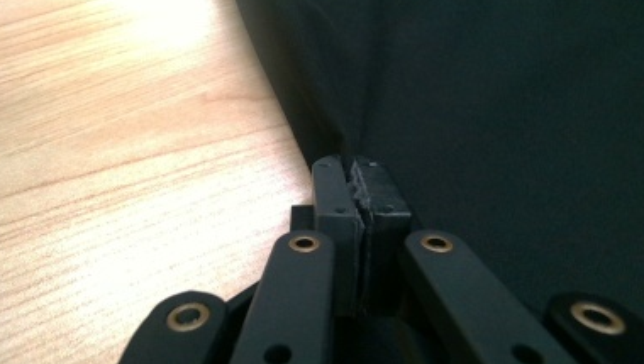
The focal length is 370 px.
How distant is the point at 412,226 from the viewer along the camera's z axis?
3.16 inches

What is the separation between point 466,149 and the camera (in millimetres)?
124

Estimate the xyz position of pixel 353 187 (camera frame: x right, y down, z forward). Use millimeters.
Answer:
(8, 1, 95)

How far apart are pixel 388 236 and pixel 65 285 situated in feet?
0.278

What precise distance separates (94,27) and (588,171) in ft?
0.601

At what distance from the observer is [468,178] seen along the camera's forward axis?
119mm

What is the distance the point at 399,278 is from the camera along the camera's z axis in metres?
0.082

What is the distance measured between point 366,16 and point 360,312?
0.107 meters

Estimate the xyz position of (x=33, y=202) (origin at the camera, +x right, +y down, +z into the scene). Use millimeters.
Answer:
(-81, 6, 100)

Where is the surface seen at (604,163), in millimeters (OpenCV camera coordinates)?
(106, -7, 141)

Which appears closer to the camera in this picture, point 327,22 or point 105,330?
point 105,330

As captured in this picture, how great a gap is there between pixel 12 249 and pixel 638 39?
258 mm

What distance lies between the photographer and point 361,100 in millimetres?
122

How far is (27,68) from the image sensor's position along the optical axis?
0.113 meters

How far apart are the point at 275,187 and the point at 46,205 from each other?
65mm

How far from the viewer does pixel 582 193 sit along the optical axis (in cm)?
13.0

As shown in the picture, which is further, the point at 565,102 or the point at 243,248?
the point at 565,102

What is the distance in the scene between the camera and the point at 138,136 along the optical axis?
4.42 inches

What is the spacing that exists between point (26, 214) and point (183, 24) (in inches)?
3.15

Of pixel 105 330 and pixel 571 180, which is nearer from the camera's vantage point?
pixel 105 330

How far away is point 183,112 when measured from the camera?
118 millimetres
